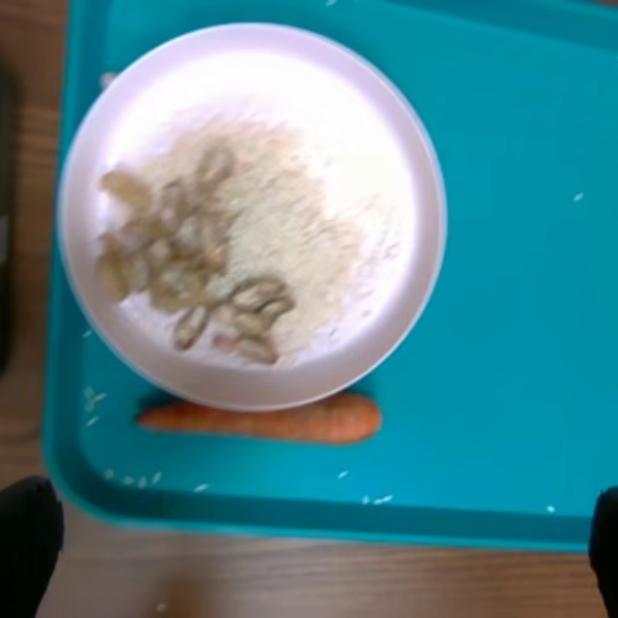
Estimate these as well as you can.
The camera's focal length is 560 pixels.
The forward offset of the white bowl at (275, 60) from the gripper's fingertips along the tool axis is 22.7 cm.
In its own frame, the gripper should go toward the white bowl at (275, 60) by 2.5 cm to the left and 6.2 cm up.
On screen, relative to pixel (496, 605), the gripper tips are higher.
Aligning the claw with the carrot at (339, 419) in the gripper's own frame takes 0.6 cm to the right and 10.8 cm down.
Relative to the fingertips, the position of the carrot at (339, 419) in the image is higher.
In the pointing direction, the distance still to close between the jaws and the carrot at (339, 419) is 16.6 cm.
